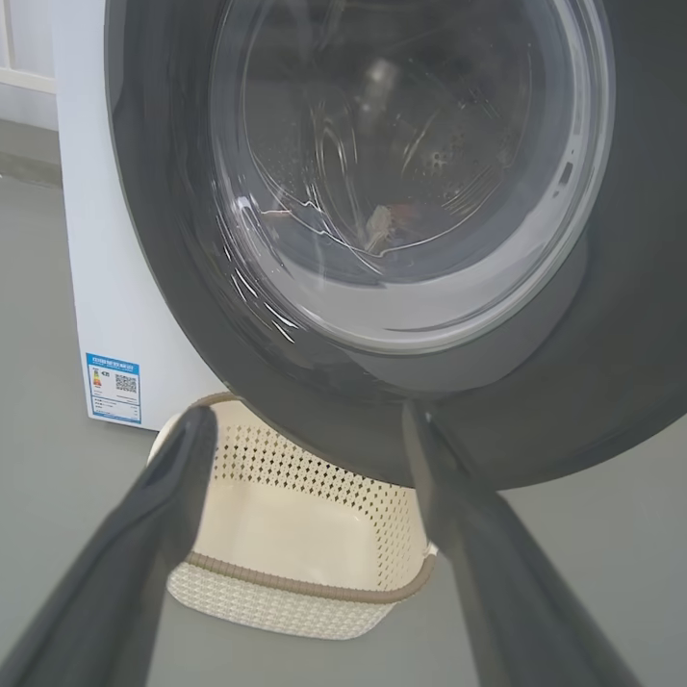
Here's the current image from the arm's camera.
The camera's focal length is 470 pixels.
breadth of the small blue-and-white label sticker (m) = 0.062
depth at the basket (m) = 0.544
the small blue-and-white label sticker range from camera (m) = 0.553
